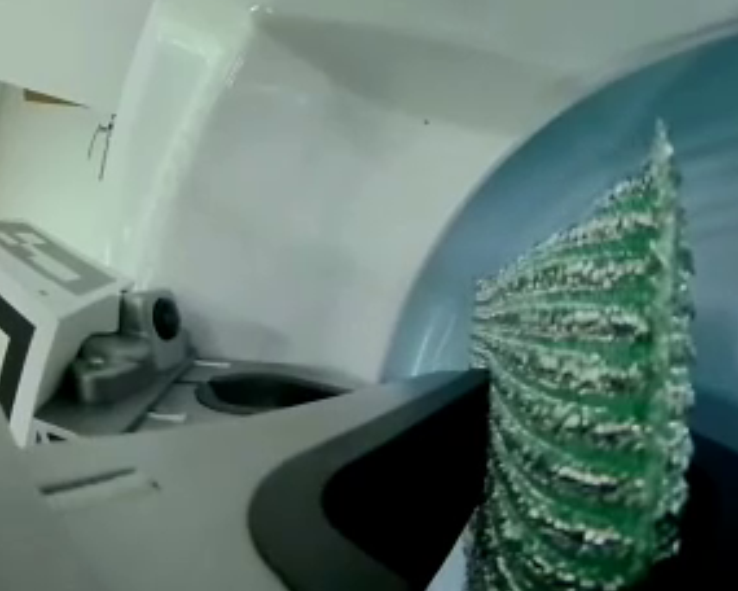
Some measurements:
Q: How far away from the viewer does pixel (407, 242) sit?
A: 18.6 centimetres
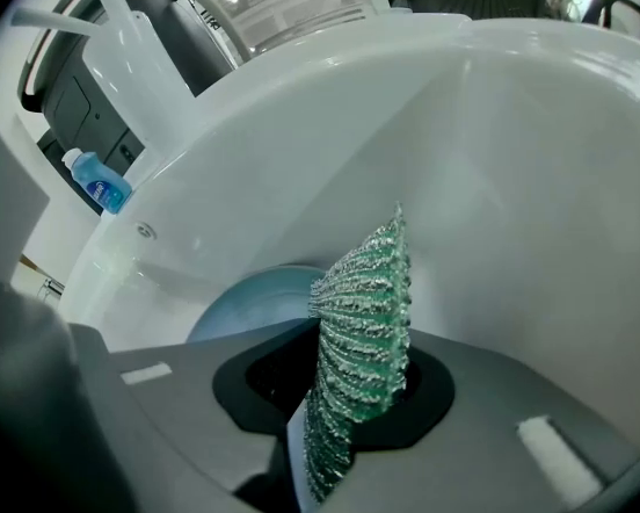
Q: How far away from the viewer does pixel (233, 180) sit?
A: 9.7 centimetres
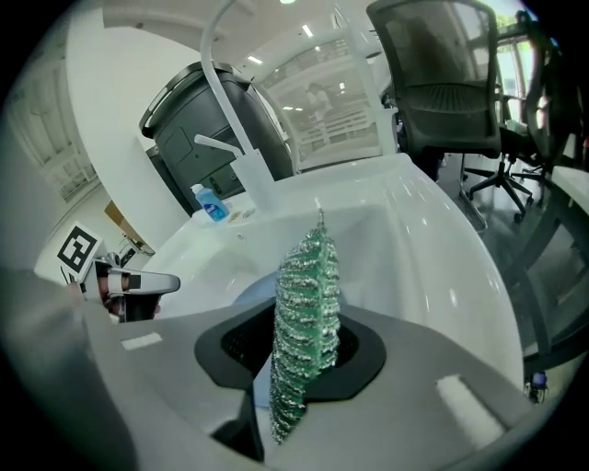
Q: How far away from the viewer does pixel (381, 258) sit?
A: 17.4 centimetres
